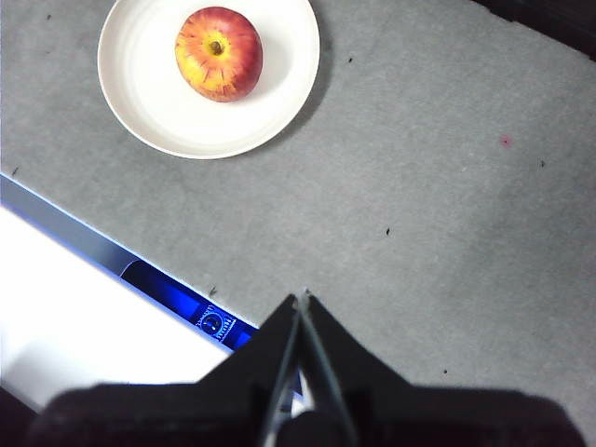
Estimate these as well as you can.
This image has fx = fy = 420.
What is the Euclidean distance between point (x=5, y=282) and the cream-coloured yellow plate at (x=150, y=112)? Just about 7.8 in.
Work out how far the cream-coloured yellow plate at (x=150, y=112) is from the camera's viewpoint. It's roughly 15.3 in from the lens.
Estimate the camera's range to point (x=53, y=181). I'd estimate 15.2 in.
